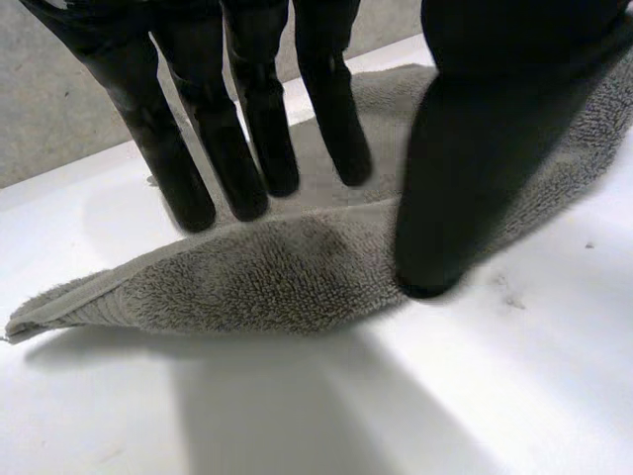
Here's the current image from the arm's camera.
Camera-to-point at (128, 186) range?
Options: 490 millimetres | 688 millimetres

490 millimetres

Camera-to-point at (24, 238) range?
Options: 422 millimetres | 865 millimetres

422 millimetres

Camera-to-point at (92, 166) range?
Options: 2712 millimetres | 282 millimetres | 1275 millimetres | 600 millimetres

600 millimetres

Camera-to-point at (34, 70) range?
Options: 584 millimetres | 337 millimetres

584 millimetres

Camera-to-point at (87, 83) range?
Options: 333 millimetres | 622 millimetres | 179 millimetres | 96 millimetres

622 millimetres

Camera-to-point at (38, 264) range?
Options: 555 millimetres | 381 millimetres | 1177 millimetres | 808 millimetres

381 millimetres

If I'm looking through this camera, how far away is the point at (140, 444)?
Options: 65 millimetres | 422 millimetres | 226 millimetres | 121 millimetres

226 millimetres

